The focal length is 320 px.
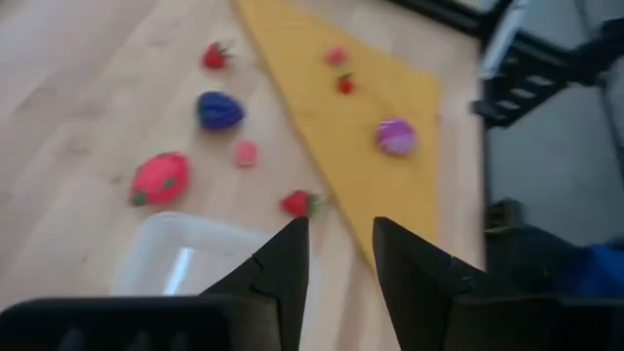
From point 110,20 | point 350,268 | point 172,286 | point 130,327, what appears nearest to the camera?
point 130,327

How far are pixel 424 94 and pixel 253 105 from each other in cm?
29.1

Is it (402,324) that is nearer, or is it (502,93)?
(402,324)

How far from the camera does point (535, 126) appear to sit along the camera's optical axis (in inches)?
74.73

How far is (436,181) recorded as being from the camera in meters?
0.47

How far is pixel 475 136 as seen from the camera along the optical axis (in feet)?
1.75

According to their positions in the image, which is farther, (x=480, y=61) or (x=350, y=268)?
(x=480, y=61)

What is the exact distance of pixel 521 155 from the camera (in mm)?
1745

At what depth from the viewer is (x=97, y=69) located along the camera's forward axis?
1.319 feet

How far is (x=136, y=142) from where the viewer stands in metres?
0.38

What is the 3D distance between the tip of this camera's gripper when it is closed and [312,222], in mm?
283

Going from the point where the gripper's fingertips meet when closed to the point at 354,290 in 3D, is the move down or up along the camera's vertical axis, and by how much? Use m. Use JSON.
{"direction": "down", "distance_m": 0.112}

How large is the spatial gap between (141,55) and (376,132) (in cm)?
34.6

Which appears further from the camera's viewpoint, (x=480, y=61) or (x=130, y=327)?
(x=480, y=61)

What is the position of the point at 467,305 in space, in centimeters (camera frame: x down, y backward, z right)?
(2.2, -5.4, 2.6)

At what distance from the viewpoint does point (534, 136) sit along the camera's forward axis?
184.9 centimetres

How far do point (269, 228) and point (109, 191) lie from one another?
18.0 centimetres

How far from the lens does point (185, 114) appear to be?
40.9cm

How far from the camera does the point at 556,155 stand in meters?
1.83

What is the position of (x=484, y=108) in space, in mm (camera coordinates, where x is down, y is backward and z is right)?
(-123, -559, 303)

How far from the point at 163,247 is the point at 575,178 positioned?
7.245ft

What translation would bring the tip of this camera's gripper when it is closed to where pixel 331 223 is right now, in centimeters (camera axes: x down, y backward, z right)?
(3.8, -28.7, 1.2)

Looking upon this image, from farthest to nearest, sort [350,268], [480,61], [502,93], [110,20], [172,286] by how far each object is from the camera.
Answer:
1. [502,93]
2. [480,61]
3. [110,20]
4. [350,268]
5. [172,286]

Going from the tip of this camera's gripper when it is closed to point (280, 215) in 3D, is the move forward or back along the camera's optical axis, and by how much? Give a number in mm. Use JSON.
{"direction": "forward", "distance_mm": 273}

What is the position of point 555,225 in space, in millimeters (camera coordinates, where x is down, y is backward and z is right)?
(243, -1588, 1225)

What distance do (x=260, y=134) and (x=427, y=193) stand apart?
0.25m

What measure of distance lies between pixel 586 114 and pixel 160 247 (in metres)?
2.70
